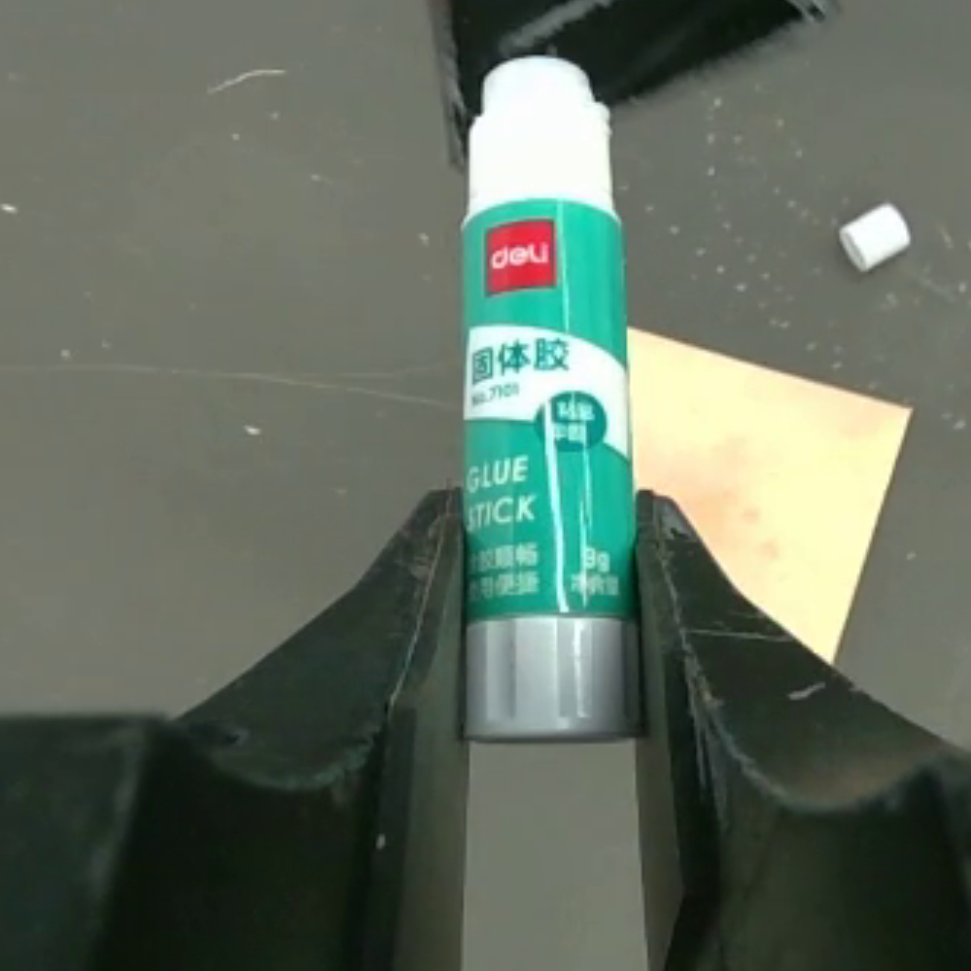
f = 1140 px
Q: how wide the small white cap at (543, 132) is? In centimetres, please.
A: 1.8 centimetres.
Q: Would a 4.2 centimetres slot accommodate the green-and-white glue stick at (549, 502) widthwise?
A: Yes.
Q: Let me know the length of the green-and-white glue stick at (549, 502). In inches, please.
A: 3.3 inches.
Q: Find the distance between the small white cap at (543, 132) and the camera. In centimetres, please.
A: 14.1 centimetres.
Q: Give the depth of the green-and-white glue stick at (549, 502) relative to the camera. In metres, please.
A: 0.125 metres.
